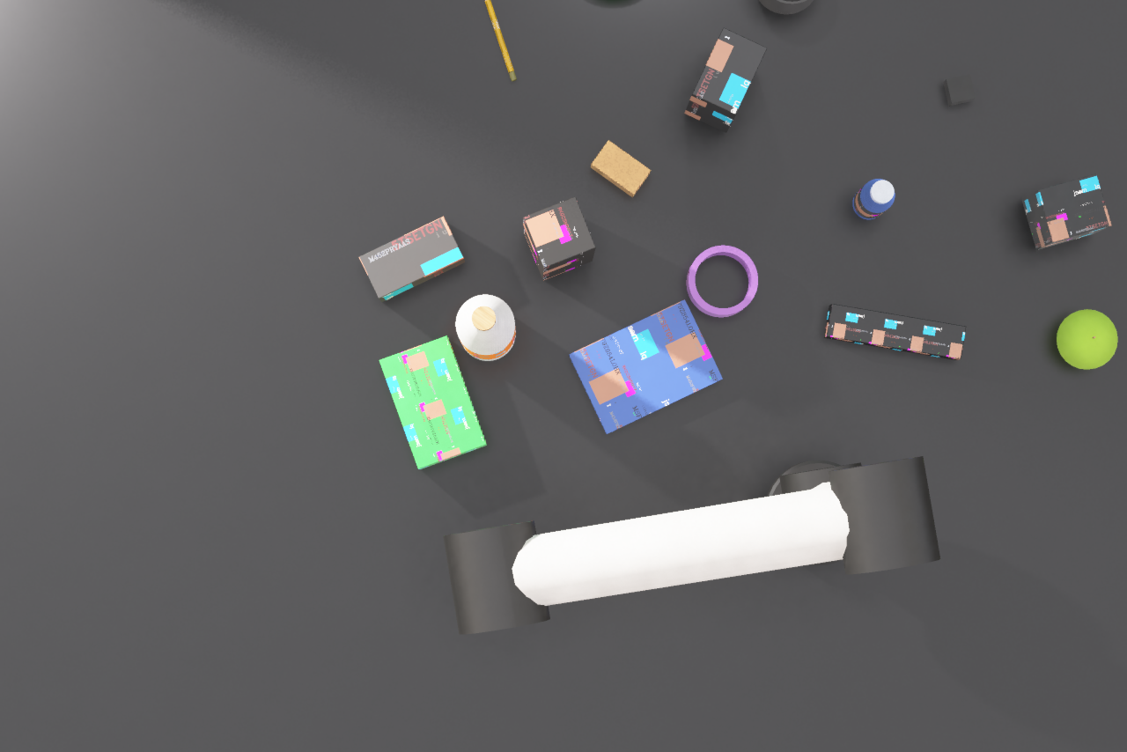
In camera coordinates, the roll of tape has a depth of 11 feet.
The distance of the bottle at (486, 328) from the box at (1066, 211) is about 3 feet.
